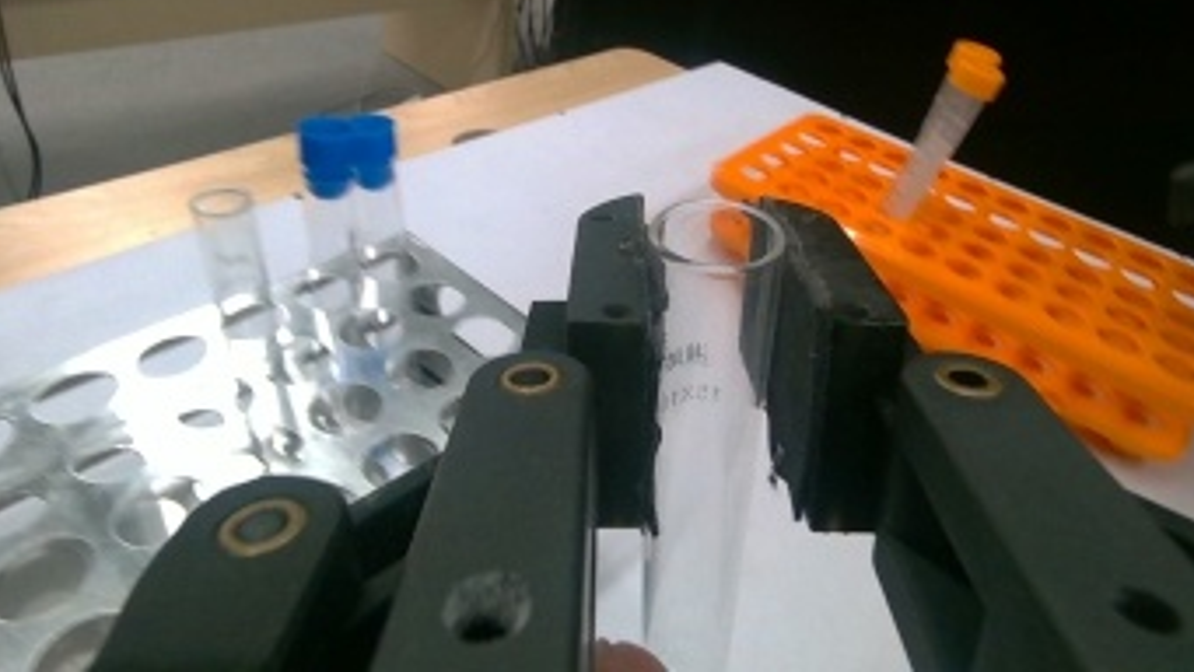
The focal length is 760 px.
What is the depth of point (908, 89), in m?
1.190
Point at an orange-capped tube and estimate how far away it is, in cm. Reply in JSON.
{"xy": [950, 110], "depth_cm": 34.7}
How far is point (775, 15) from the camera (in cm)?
133.4
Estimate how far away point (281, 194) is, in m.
0.444
